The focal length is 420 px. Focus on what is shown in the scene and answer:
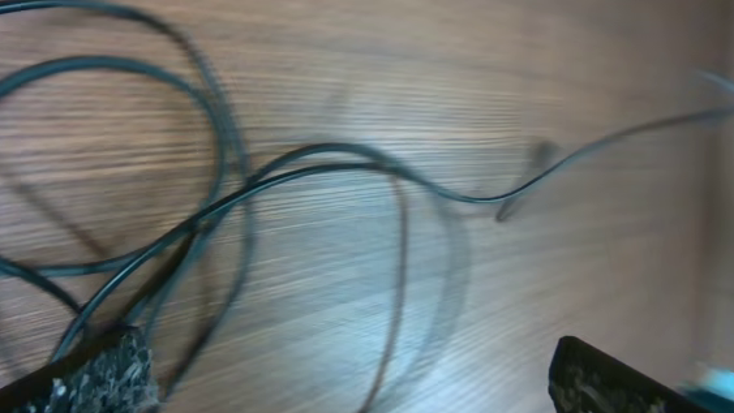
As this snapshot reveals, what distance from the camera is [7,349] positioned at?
0.140 m

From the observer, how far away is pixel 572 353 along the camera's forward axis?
89 millimetres

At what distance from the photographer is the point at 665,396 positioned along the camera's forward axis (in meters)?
0.069

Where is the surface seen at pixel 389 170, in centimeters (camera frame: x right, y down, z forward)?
(1.2, -2.1, 23.9)

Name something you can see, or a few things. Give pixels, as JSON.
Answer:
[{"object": "cable strand", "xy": [402, 269]}]

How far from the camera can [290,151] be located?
19.9cm

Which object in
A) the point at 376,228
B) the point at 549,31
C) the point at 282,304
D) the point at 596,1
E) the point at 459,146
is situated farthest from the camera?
the point at 596,1

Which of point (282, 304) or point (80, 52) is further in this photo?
point (282, 304)

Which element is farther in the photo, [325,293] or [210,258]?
[325,293]

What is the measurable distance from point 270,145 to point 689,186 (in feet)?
2.009

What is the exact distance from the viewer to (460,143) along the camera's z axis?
0.275m

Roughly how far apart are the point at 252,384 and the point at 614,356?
0.443 m

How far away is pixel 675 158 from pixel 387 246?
18.72 inches

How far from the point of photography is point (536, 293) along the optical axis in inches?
14.01

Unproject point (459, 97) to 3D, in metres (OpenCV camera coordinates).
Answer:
(0.058, -0.069, 0.269)

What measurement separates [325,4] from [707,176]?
66.4cm

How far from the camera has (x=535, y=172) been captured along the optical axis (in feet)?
1.096

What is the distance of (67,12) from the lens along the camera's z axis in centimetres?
14.0
